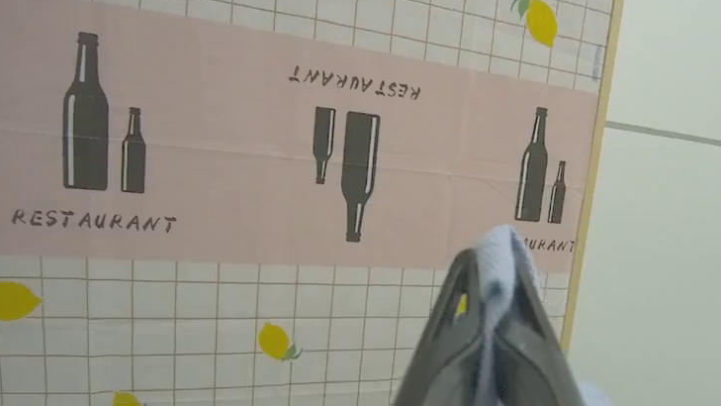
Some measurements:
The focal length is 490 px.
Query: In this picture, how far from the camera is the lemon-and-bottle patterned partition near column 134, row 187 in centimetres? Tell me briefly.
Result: Roughly 68.0 centimetres.
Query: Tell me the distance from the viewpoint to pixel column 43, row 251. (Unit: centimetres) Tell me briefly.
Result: Roughly 67.7 centimetres.
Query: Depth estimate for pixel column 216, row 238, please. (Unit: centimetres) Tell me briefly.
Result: About 69.9 centimetres.
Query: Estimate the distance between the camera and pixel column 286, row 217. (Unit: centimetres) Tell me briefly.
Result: 70.7 centimetres or so.
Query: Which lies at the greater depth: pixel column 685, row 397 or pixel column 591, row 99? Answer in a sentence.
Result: Pixel column 685, row 397 is further.
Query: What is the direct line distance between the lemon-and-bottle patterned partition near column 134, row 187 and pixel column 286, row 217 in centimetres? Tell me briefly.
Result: Around 18.7 centimetres.
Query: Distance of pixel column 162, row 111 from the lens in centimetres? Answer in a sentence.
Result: Its depth is about 67.3 centimetres.
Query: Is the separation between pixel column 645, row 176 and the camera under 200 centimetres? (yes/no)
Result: yes
